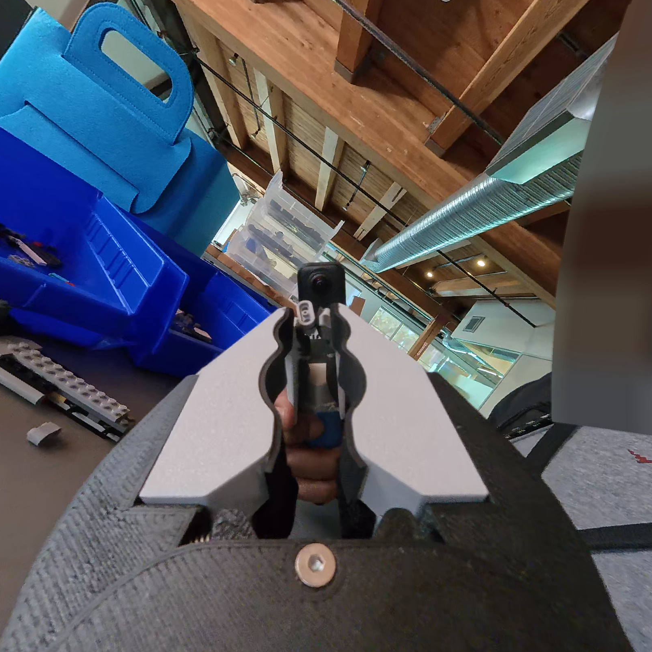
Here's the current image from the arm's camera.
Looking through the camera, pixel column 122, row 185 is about forty-nine centimetres away.
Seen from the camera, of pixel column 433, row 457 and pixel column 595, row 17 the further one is pixel column 595, row 17.
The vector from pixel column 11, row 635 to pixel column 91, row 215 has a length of forty-nine centimetres.
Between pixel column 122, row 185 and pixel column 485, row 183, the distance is two hundred seventy-eight centimetres.
